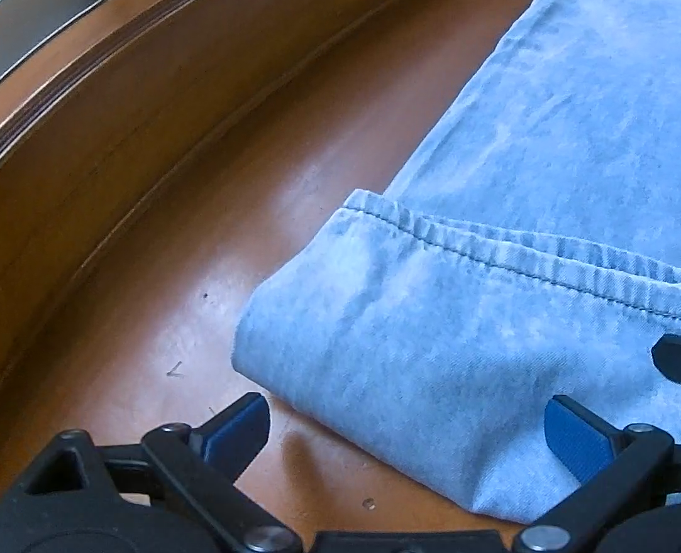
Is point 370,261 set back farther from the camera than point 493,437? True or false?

true

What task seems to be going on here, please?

The gripper seems to be handling or folding a piece of light blue fabric.

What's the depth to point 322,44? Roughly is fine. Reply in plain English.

In camera coordinates, point 322,44 has a depth of 0.30 m.

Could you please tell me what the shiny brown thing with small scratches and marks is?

A wooden surface

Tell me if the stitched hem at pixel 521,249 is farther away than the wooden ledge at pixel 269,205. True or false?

false

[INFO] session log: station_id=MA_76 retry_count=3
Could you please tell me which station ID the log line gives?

MA_76

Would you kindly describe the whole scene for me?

A folded piece of light blue, denim-like fabric with a stitched hem lies on a polished brown wooden surface. A raised, curved wooden edge runs along the upper left. At the bottom, a black gripper with dark blue pads on its fingers reaches toward the fabric.

